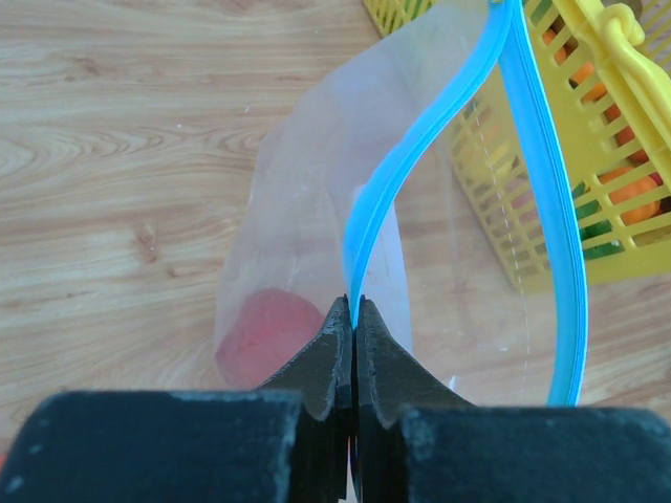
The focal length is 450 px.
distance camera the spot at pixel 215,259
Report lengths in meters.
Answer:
Roughly 0.392 m.
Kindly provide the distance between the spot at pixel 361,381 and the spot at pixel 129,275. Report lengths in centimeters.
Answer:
Around 33.8 cm, point to point.
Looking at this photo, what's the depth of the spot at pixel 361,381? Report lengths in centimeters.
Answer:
Approximately 8.5 cm.
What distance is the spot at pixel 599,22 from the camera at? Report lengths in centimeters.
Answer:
23.0 cm from the camera.
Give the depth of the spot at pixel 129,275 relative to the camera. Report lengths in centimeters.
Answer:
I'd estimate 37.6 cm.
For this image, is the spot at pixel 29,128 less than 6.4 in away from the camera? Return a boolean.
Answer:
false
